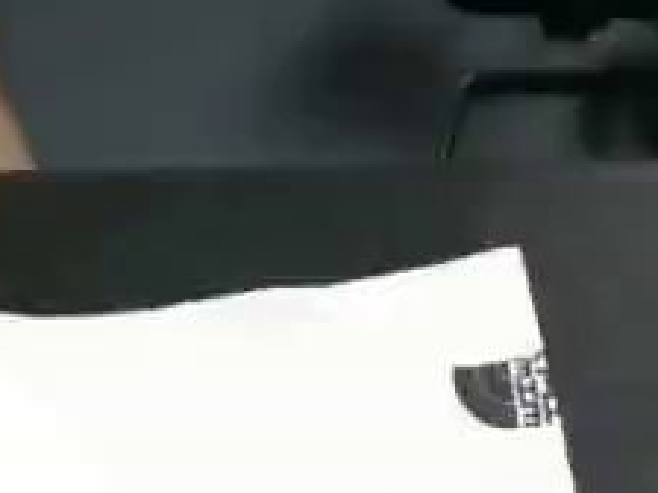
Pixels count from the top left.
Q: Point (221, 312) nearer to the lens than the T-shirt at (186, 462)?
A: No
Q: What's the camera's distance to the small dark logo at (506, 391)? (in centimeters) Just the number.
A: 25.7
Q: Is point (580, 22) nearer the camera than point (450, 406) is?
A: No
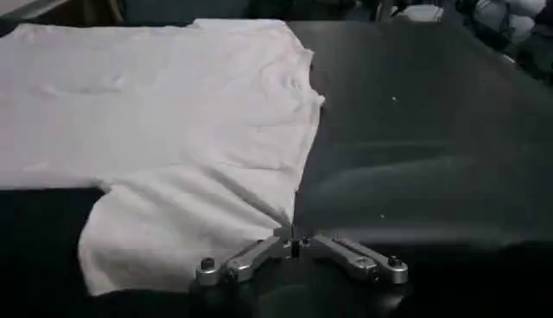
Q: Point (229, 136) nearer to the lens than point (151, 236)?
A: No
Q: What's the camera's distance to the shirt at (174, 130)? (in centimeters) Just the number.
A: 35.7
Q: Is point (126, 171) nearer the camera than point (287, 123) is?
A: Yes
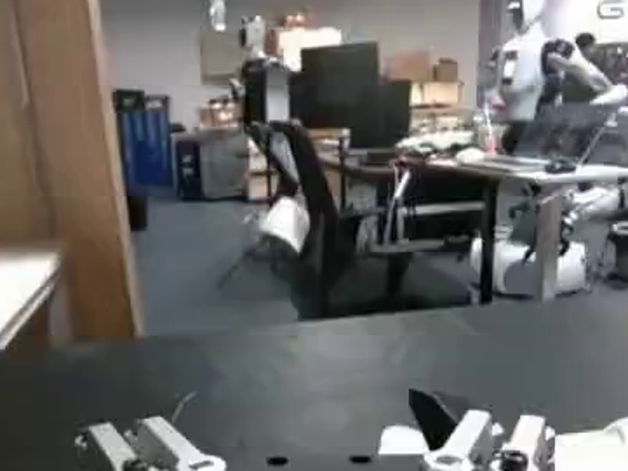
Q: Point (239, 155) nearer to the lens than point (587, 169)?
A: No
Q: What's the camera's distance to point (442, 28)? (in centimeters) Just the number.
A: 654.8
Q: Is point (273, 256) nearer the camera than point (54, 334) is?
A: No
